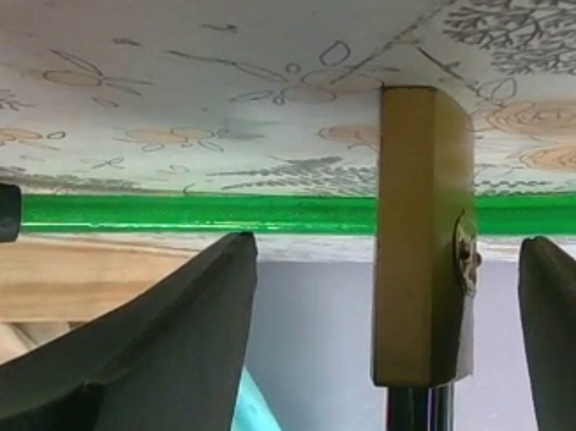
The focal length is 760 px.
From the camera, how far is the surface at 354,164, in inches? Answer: 7.2 inches
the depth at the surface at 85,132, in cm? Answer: 16.1 centimetres
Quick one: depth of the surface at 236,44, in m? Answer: 0.099 metres
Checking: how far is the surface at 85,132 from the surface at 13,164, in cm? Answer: 5.6 centimetres
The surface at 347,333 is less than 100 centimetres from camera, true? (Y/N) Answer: Y
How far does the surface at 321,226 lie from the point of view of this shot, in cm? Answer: 24.9 centimetres
